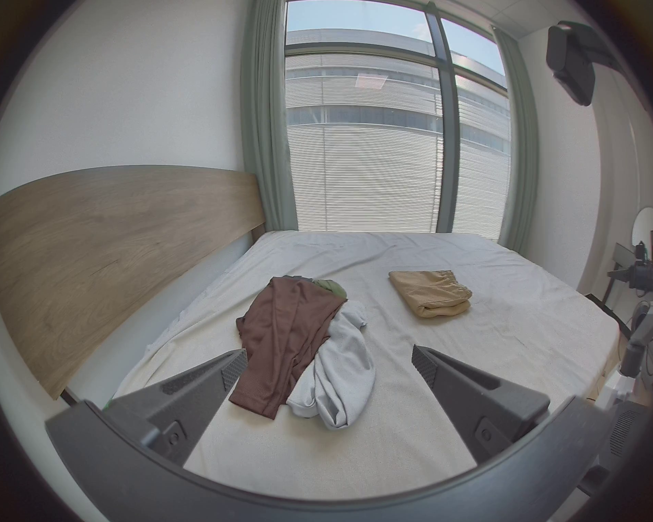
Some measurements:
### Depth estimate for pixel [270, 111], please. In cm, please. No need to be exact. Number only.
100

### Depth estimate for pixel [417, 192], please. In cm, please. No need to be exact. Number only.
139

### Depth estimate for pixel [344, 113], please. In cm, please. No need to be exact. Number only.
118

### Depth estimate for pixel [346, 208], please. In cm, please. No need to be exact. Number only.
145

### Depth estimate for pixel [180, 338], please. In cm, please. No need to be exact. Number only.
37

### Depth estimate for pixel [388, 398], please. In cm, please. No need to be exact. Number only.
27

